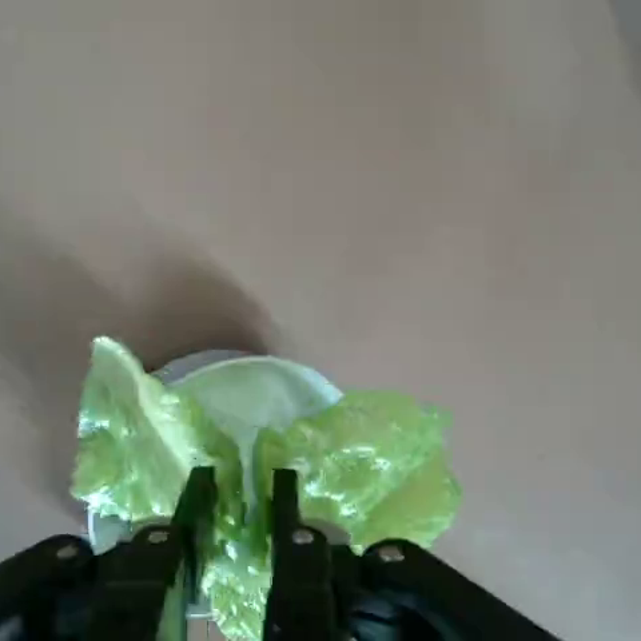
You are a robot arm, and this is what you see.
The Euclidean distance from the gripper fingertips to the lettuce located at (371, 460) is 39 millimeters.
